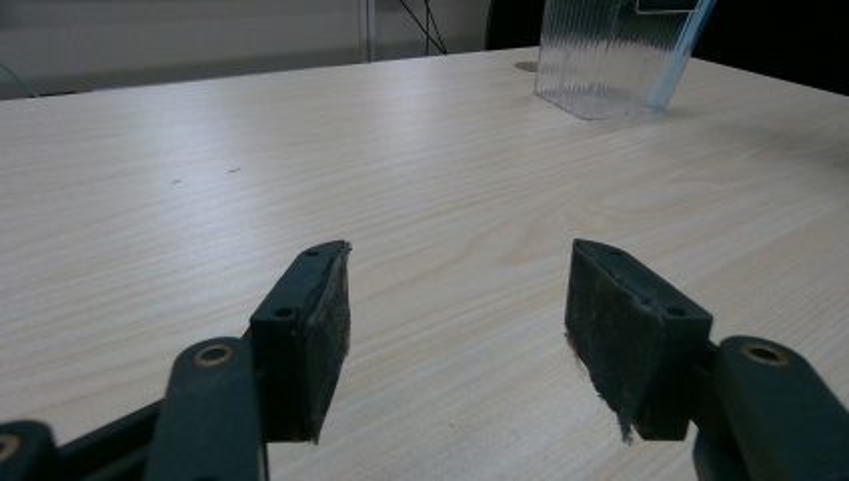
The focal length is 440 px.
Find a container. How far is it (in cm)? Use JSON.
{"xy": [609, 53], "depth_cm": 33.3}
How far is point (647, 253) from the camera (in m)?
0.22
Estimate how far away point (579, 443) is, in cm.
13.8
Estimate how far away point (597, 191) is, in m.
0.27
